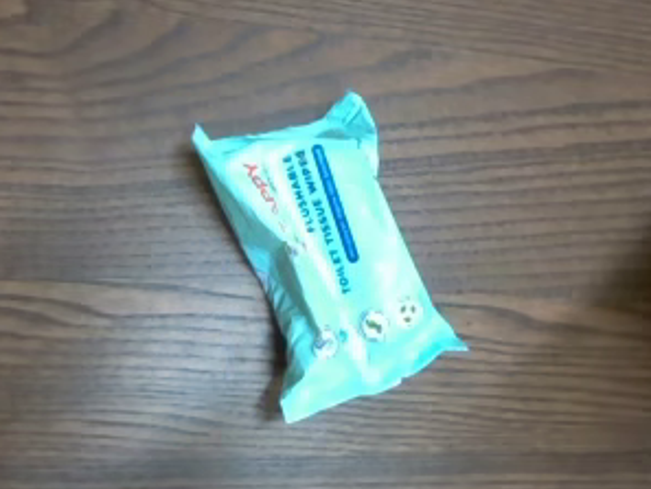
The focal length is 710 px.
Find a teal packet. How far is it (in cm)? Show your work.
Position in the image: (294, 174)
Opposite edges: (291, 128), (378, 391)
Span in the image = √((378 − 291)² + (391 − 128)²) = 277 px
Actual span ≈ 11.3 cm
Distance from the camera = focal length × actual span / span in the image = 710 × 11.3 / 277 = 29.0 cm
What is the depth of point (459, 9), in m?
0.35
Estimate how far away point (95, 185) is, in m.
0.30
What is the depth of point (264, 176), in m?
0.28
